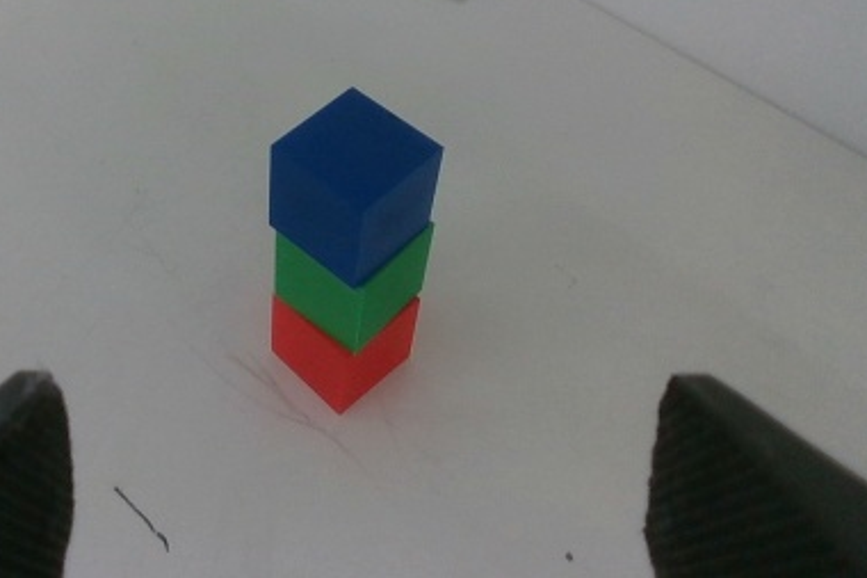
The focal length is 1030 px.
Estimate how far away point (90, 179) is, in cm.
59.2
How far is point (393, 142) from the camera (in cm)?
41.1
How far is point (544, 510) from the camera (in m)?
0.476
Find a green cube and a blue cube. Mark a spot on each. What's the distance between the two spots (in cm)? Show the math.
Green cube: at (350, 311), depth: about 44.2 cm
Blue cube: at (354, 163), depth: about 40.4 cm
Difference in the image plane: about 6.4 cm
Depth difference = 44.2 - 40.4 = 3.8 cm
Distance = sqrt(difference in the image plane^2 + depth difference^2) = sqrt(6.4^2 + 3.8^2) = 7.4 cm
